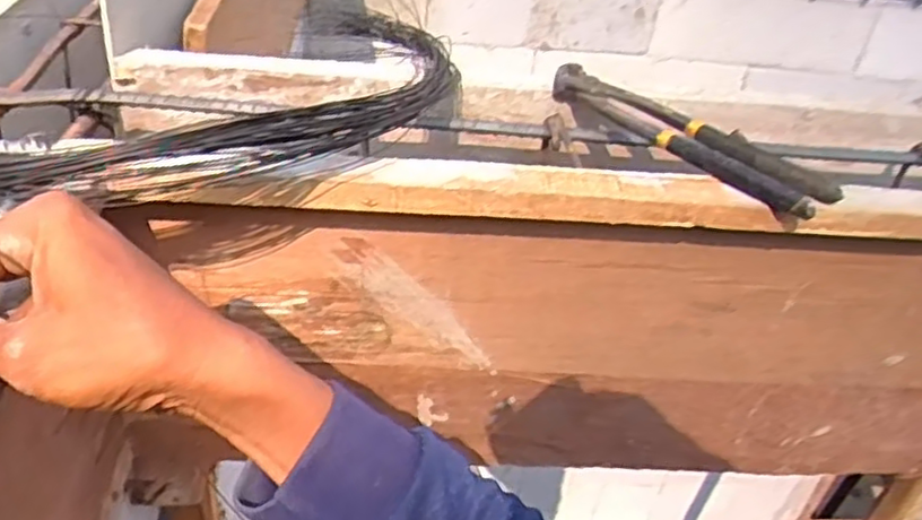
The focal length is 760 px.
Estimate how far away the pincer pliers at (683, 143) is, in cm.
52.6
